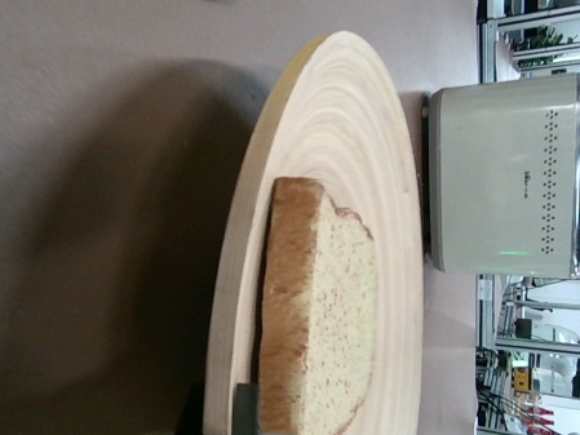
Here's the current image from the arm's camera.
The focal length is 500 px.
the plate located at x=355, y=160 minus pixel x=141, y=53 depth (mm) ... 88
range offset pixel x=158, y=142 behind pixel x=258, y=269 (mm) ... 25
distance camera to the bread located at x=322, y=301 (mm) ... 183
